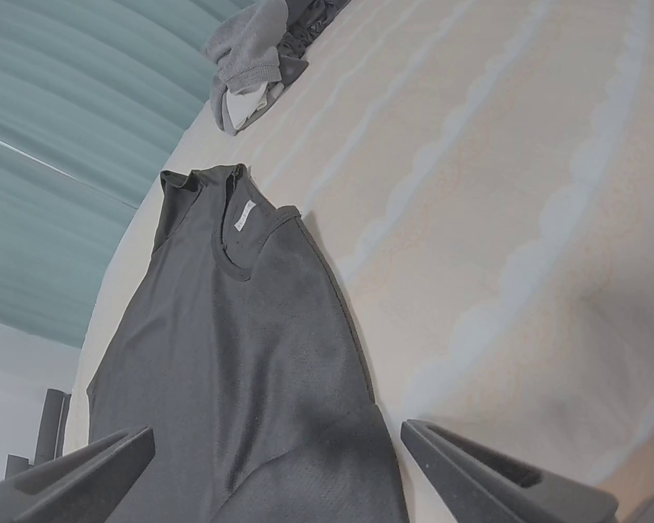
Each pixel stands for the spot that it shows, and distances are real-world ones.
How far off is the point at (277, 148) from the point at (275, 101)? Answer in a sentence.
In the real scene, the point at (275, 101) and the point at (277, 148) are separated by 13.8 centimetres, point to point.
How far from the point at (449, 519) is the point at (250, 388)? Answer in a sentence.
The direct distance between the point at (250, 388) and the point at (449, 519) works out to 12.1 centimetres.
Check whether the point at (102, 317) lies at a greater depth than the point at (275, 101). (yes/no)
yes
